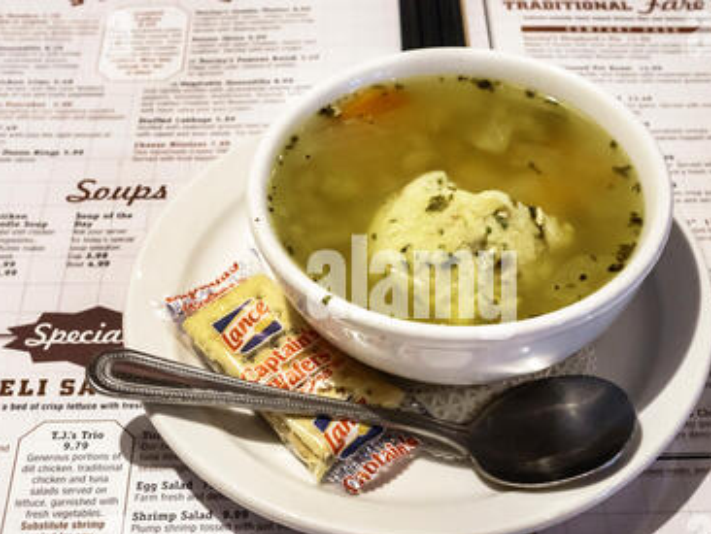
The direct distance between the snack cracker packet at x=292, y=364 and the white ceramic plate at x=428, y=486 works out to sixty millimetres.
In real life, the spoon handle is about one hundred nineteen millimetres long.
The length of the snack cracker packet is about eighty-seven millimetres.
